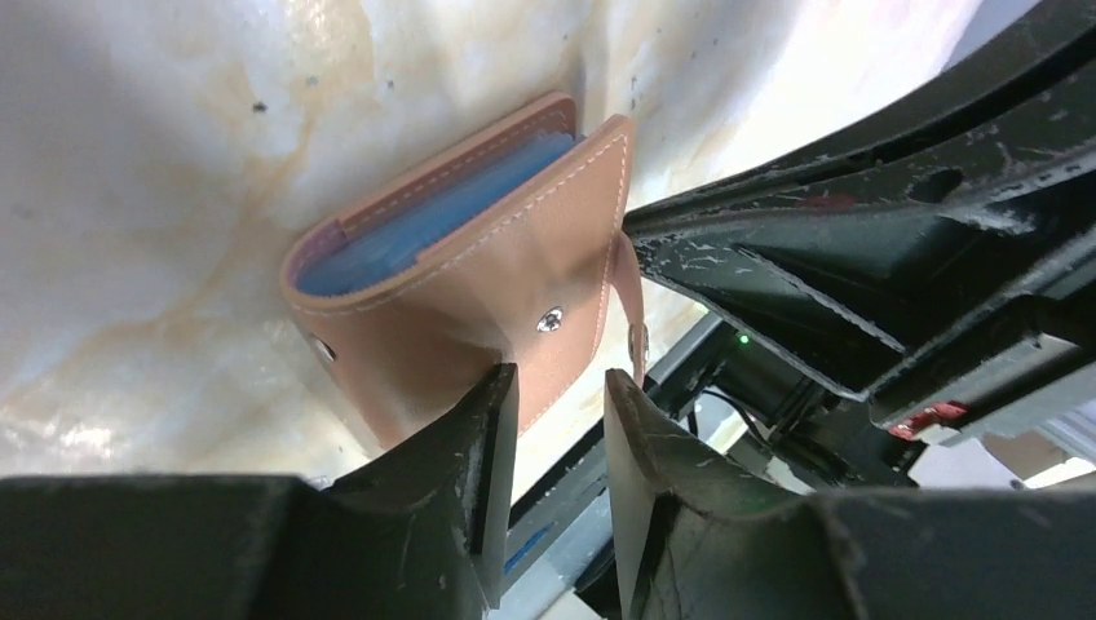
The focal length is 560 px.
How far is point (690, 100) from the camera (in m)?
0.171
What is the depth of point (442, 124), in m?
0.106
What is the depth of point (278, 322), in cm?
10.7
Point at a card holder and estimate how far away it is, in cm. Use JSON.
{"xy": [462, 283], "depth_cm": 10.8}
